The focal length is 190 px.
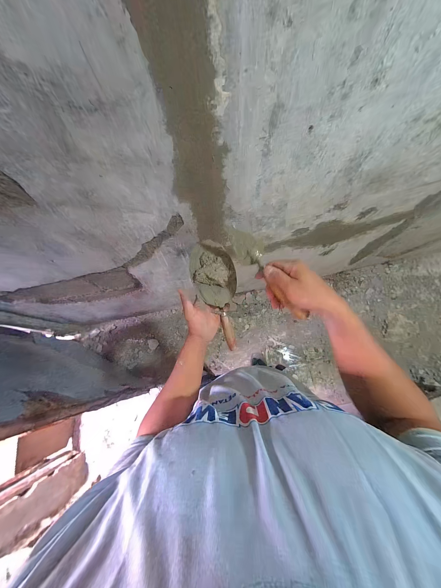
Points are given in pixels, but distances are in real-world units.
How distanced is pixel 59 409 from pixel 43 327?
0.908m

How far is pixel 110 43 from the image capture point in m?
0.278

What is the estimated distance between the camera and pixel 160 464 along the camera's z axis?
20.3 centimetres

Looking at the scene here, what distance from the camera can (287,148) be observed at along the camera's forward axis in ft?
1.580

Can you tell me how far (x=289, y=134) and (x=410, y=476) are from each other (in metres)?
0.597

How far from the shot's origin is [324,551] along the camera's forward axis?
12.5 centimetres

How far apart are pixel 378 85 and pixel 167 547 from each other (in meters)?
0.755

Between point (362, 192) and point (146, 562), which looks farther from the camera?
point (362, 192)

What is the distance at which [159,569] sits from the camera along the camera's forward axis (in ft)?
0.434

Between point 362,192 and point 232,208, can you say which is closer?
point 232,208

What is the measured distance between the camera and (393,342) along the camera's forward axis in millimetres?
1375

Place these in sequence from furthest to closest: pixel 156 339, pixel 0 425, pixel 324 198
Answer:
pixel 156 339, pixel 324 198, pixel 0 425

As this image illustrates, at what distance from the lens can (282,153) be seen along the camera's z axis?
491 millimetres

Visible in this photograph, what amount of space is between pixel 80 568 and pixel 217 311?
0.390 metres

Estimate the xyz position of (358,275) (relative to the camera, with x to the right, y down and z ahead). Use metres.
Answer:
(1.133, -0.156, 1.591)

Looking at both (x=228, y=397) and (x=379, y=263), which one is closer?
(x=228, y=397)

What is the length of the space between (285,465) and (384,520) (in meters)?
0.070

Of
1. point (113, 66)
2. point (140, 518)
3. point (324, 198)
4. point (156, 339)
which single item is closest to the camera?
point (140, 518)

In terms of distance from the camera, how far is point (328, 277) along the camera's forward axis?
149.8 centimetres

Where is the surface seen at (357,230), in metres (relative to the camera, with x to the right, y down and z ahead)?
(0.675, -0.312, 0.952)

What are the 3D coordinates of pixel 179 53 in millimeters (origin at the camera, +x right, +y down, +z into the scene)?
(-64, -375, 302)

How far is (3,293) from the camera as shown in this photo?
2.703 feet

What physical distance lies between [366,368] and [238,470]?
0.264 m
